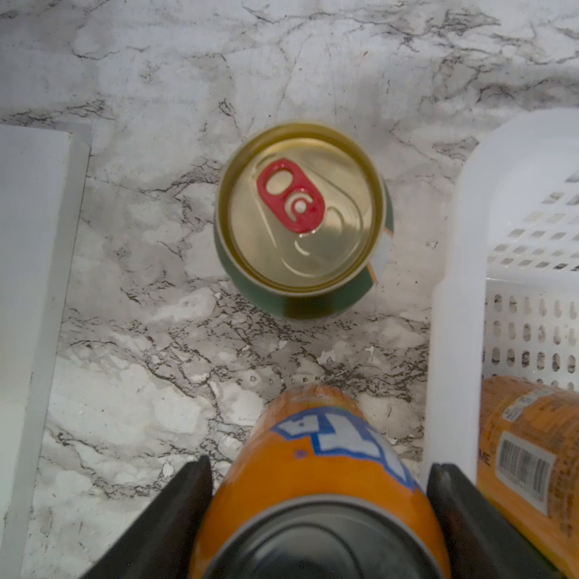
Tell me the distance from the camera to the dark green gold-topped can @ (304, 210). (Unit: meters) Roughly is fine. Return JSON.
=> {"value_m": 0.10}
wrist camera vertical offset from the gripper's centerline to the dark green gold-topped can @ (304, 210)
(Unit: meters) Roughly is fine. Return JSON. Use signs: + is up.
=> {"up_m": 0.06}
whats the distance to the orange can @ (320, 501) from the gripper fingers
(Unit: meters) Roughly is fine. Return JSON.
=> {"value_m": 0.03}
